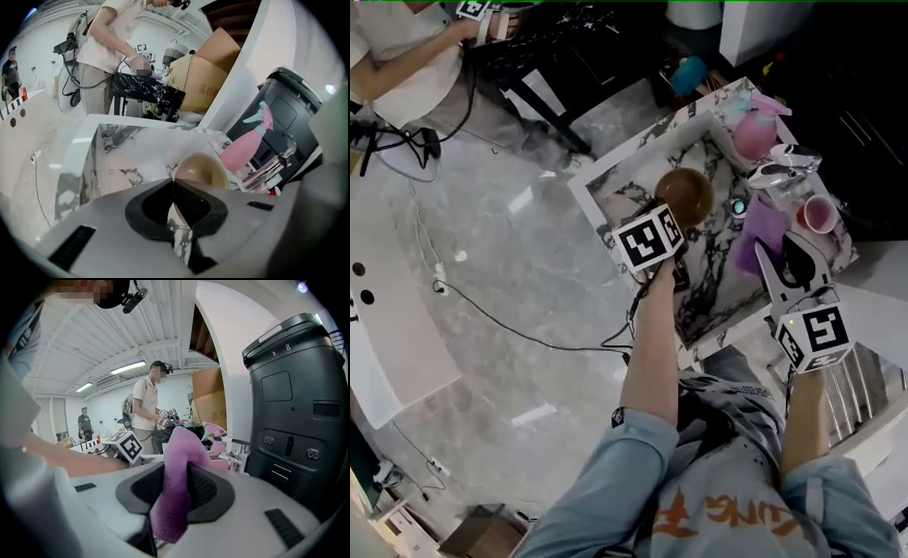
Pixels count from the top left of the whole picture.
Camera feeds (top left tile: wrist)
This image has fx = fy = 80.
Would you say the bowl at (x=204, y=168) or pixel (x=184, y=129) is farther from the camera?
pixel (x=184, y=129)
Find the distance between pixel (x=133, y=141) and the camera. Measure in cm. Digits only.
16.3
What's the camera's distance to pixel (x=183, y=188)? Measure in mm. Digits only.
84
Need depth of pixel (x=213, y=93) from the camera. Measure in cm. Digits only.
67.4
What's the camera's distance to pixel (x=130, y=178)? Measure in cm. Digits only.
21.5
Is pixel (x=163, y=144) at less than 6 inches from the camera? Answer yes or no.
no
